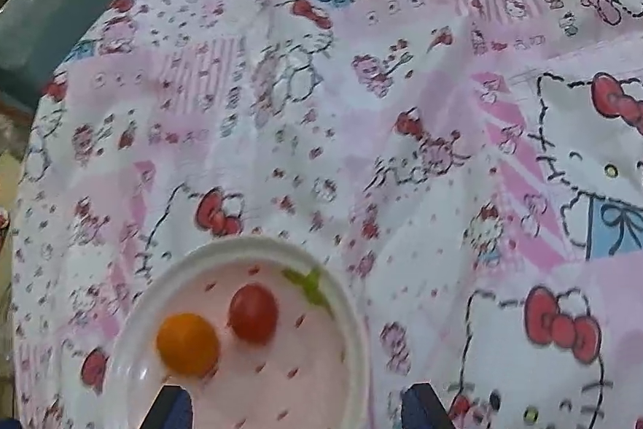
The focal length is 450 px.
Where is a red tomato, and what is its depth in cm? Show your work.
Position in the image: (253, 311)
Edge pixels: (248, 344), (258, 283)
Span in pixels = √((258 - 248)² + (344 - 283)²) = 62 px
True span ≈ 3.9 cm
Depth = focal length · true span / span in pixels = 450 · 3.9 / 62 = 28.3 cm
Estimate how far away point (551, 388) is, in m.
0.19
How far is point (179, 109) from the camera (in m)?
0.41
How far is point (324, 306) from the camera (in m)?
0.27
